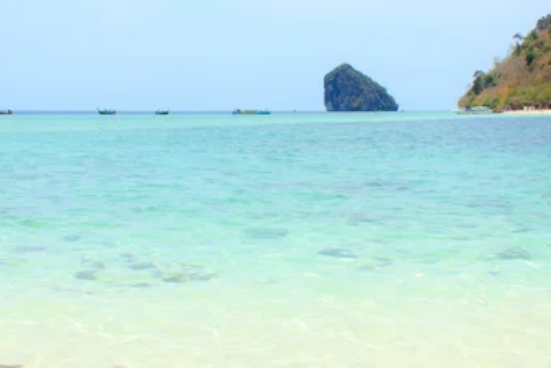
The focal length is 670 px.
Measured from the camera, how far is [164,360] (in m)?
5.11

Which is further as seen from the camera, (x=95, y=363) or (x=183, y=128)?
(x=183, y=128)

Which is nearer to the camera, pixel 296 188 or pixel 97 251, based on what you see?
pixel 97 251

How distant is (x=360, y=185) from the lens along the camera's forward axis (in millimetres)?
16997

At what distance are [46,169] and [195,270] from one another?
14.3 m

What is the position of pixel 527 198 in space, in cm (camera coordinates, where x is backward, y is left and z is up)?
(-1457, -538, -32)

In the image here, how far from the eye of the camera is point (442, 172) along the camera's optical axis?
20361 millimetres

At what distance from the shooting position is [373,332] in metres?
5.81

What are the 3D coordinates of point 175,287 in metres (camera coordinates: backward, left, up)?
(-7.20, 1.08, -1.11)

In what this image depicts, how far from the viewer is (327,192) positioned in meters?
15.6

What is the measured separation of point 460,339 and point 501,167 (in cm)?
1736

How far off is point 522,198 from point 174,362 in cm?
1130

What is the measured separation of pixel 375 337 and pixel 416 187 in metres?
11.3

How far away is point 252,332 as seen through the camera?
578cm

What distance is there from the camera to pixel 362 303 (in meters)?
6.66

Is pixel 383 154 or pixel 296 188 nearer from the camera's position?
pixel 296 188

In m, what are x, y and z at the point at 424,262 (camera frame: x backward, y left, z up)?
(-8.43, -1.85, -0.98)

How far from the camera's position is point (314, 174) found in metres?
20.0

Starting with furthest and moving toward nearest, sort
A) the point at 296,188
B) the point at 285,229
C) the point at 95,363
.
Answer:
the point at 296,188
the point at 285,229
the point at 95,363

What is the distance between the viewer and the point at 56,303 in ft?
21.3

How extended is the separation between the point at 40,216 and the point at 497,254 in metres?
7.62

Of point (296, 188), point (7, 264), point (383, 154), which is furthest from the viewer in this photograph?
point (383, 154)

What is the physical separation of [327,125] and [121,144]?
38.9m
